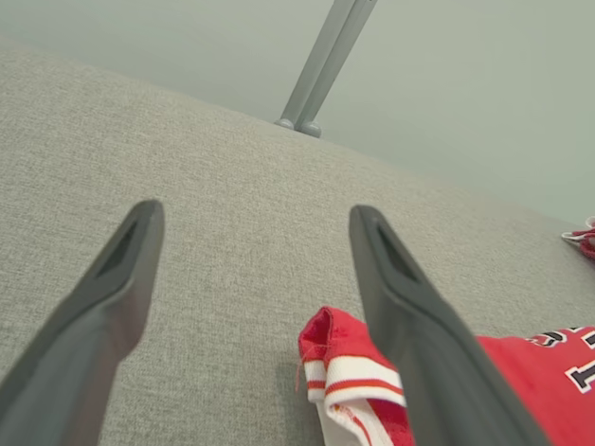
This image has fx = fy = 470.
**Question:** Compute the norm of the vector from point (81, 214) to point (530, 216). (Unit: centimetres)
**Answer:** 50.7

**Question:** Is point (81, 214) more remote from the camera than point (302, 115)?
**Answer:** No.

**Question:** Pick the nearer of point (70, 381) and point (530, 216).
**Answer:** point (70, 381)

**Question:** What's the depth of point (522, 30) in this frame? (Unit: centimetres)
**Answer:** 77.6

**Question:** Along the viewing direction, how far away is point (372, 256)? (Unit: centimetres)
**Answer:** 9.1

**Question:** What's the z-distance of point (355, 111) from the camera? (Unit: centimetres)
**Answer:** 81.7

